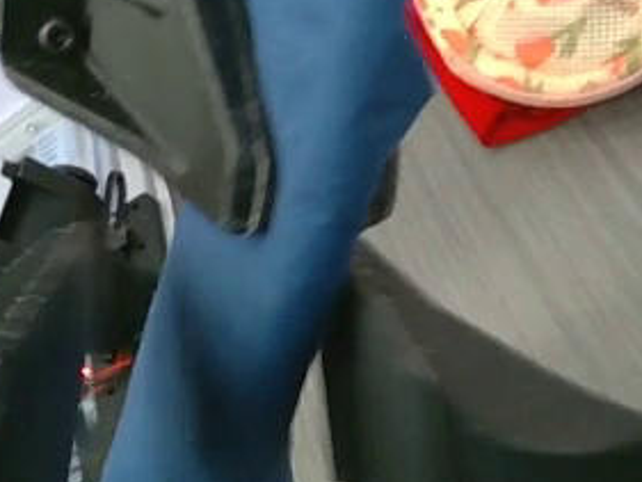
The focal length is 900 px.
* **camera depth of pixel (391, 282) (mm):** 121
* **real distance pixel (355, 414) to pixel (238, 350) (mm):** 19
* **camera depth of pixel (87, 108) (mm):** 149
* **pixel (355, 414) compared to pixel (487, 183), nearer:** pixel (355, 414)
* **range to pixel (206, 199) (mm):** 123
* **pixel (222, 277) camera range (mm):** 129
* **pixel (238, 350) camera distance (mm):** 131
